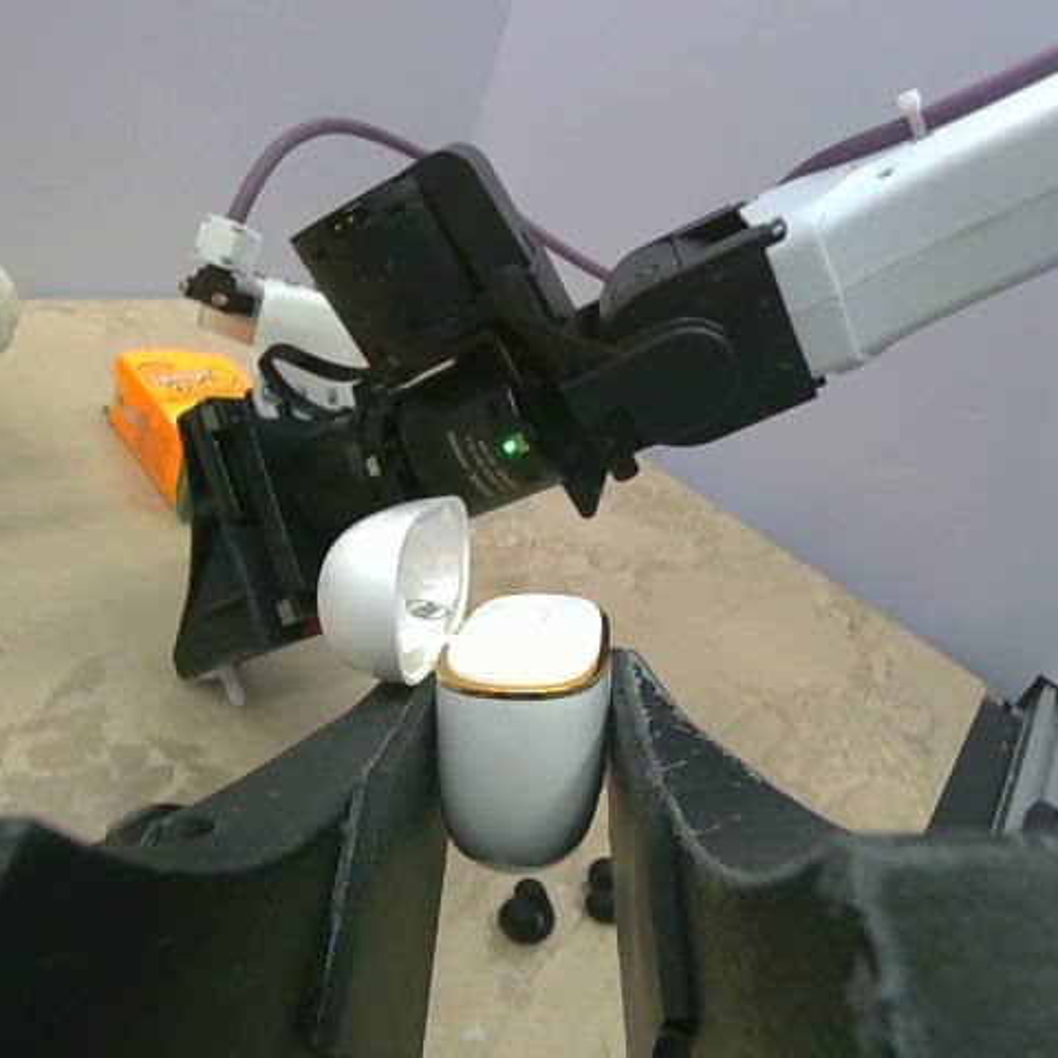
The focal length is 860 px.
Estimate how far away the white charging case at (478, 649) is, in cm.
11.4
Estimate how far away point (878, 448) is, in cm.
73.6
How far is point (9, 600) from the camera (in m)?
0.387
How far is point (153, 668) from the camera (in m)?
0.386
